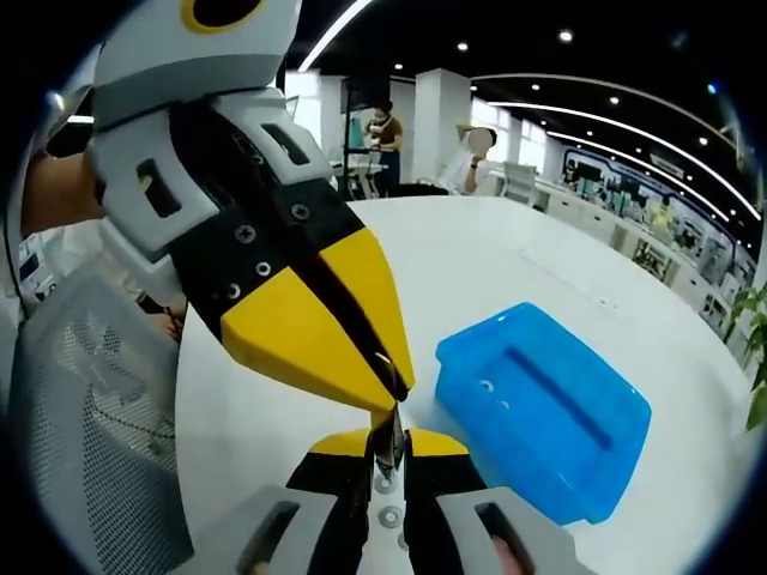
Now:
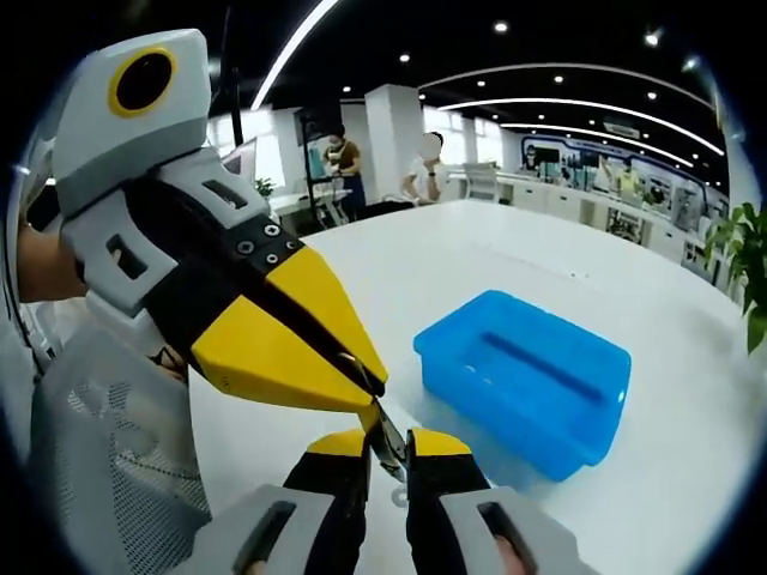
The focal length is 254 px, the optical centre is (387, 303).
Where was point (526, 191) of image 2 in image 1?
[562, 202]
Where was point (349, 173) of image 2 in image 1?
[388, 148]
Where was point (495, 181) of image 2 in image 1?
[533, 186]
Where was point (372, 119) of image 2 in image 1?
[419, 100]
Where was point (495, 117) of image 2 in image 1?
[543, 123]
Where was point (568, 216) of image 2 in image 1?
[599, 237]
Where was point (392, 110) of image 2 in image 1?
[441, 96]
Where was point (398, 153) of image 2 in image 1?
[440, 139]
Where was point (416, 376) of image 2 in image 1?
[430, 385]
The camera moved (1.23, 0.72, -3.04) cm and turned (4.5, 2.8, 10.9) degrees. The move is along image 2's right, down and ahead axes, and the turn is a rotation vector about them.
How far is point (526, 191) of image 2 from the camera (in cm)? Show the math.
In image 1: (562, 202)
Lens distortion: too large to triangulate
Estimated depth ≈ 217.7 cm
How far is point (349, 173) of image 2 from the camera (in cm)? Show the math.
In image 1: (388, 148)
Lens distortion: too large to triangulate
Estimated depth ≈ 226.5 cm
